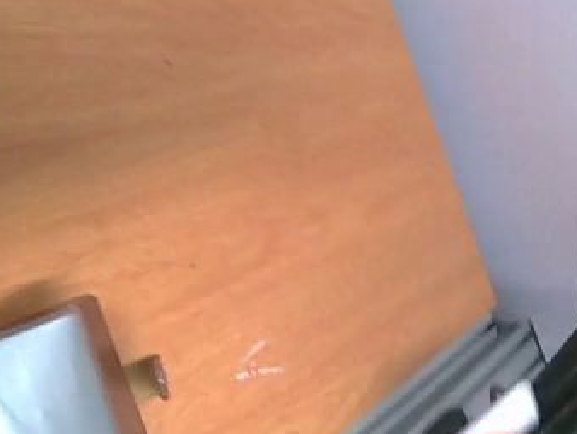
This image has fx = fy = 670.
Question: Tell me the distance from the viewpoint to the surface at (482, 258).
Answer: 75.8 cm

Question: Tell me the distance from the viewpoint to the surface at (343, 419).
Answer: 48.4 cm

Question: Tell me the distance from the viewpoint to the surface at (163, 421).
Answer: 37.1 cm

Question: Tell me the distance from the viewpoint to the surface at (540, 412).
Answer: 12.4 cm

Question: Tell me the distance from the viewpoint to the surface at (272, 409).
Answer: 43.5 cm

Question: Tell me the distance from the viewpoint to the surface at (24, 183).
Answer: 35.4 cm

